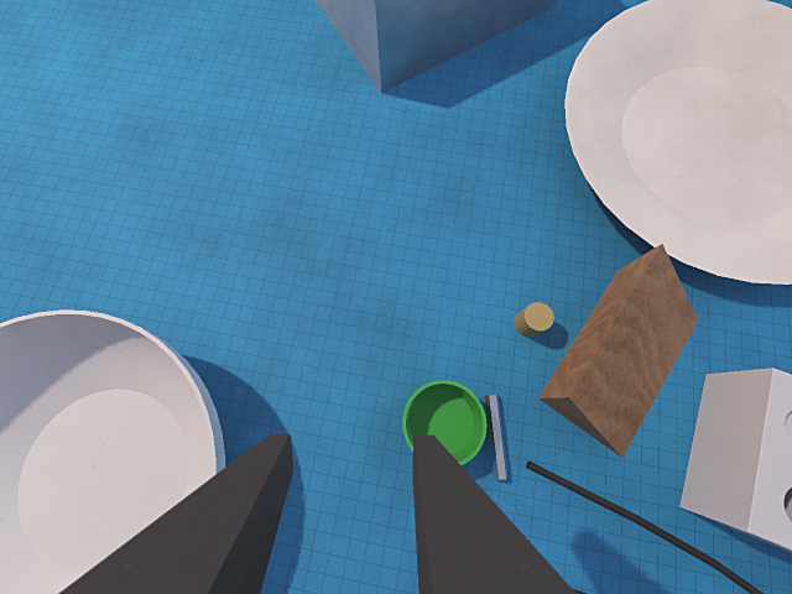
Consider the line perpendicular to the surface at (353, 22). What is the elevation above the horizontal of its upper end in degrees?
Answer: 0°
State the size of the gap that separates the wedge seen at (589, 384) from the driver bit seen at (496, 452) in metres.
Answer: 0.024 m
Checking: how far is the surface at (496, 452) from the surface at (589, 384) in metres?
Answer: 0.063 m
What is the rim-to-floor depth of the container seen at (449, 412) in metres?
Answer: 0.019 m
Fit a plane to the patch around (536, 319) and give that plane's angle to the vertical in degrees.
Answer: 89°
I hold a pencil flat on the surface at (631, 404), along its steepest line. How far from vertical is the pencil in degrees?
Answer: 51°
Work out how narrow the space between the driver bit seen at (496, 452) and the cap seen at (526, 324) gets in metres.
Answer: 0.039 m
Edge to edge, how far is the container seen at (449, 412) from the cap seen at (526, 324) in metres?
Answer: 0.049 m
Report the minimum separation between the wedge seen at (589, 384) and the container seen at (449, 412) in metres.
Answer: 0.037 m
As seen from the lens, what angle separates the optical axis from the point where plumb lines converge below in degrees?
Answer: 15°
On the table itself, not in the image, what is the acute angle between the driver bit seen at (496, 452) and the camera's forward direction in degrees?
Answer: 0°
